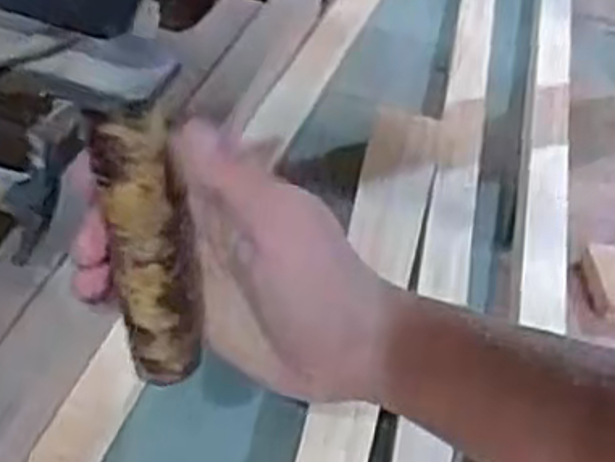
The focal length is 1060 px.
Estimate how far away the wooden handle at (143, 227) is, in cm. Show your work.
Opposite edges: (123, 110), (174, 383)
Real size ≈ 11.3 cm
Size in the image = sqrt((174 - 123)^2 + (383 - 110)^2) = 278 px
Distance = focal length * real size / size in the image = 1060 * 11.3 / 278 = 43.1 cm
